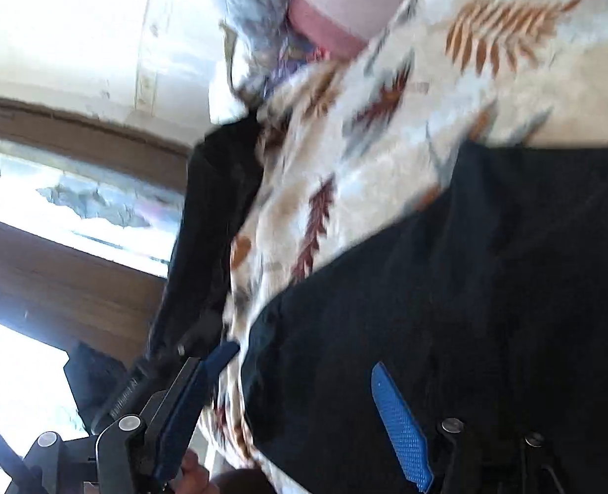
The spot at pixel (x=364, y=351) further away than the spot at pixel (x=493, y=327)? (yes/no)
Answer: yes
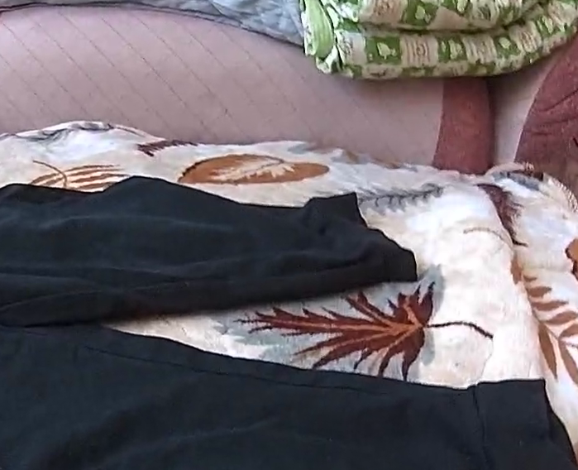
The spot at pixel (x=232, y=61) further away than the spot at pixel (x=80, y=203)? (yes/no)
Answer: yes
